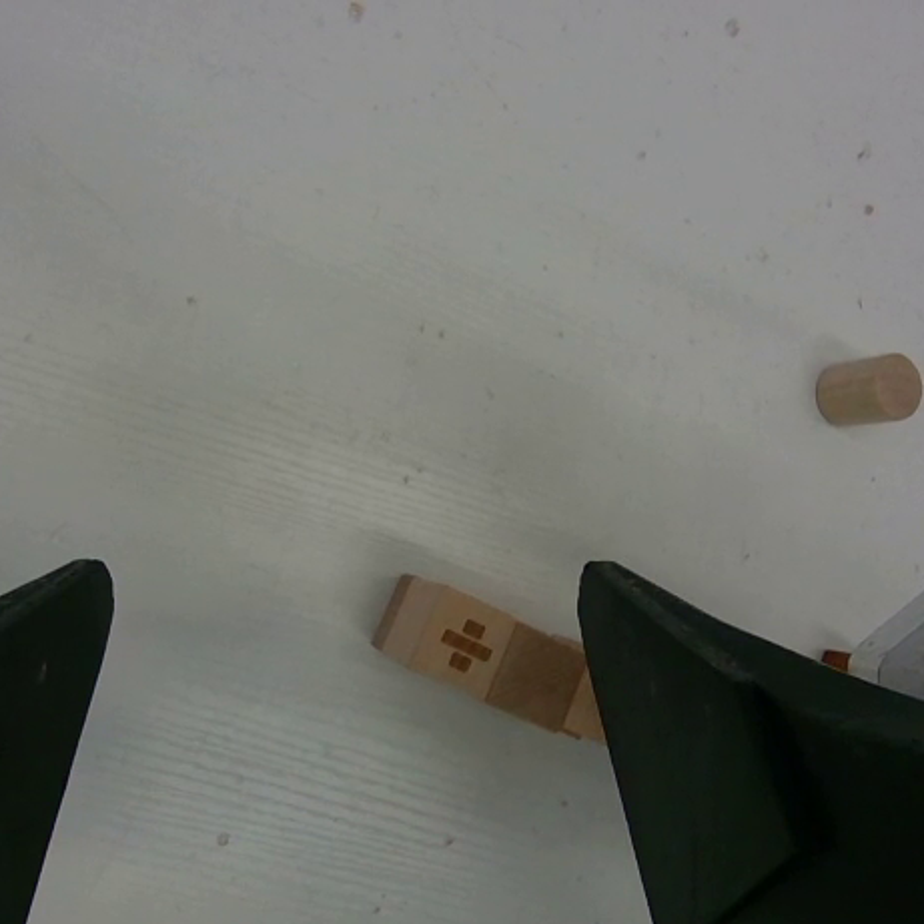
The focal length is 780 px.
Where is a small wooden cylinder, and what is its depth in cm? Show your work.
Location: (876, 389)
Edges: (865, 359), (873, 422)
Span in pixels = sqrt((873 - 865)^2 + (422 - 359)^2) = 64 px
Physical span: about 2.9 cm
Distance = focal length * physical span / span in pixels = 780 * 2.9 / 64 = 35.3 cm
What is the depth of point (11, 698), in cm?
10.8
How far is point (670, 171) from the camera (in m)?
0.342
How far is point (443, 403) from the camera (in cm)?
30.5
